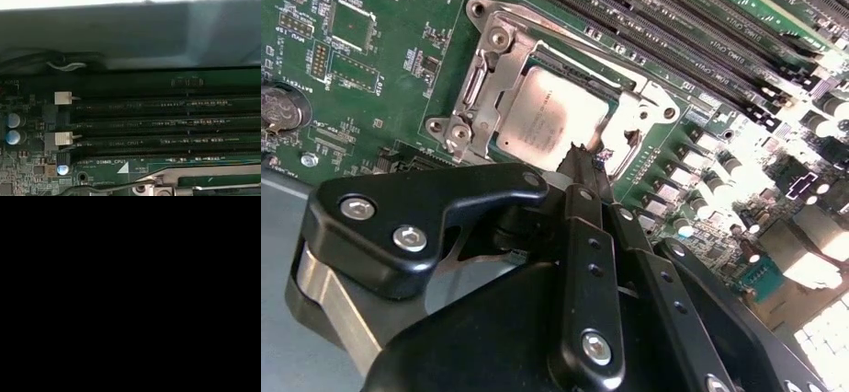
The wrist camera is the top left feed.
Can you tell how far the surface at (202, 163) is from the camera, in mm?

Somewhere near 180 mm.

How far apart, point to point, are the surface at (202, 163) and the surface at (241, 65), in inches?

My estimate is 2.3 in.

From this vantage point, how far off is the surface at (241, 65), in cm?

Maybe 17.6 cm.

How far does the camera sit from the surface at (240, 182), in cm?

Roughly 17.5 cm.

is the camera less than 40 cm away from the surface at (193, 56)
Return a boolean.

true

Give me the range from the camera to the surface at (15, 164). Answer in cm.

The camera is 19.6 cm from the surface at (15, 164).

